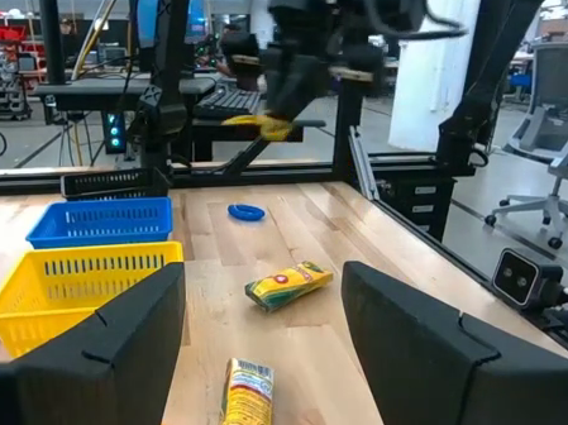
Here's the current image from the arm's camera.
how far do the fingers have to go forward to get to the yellow packet located at [249, 377]
(Unit: millimetres)
132 mm.
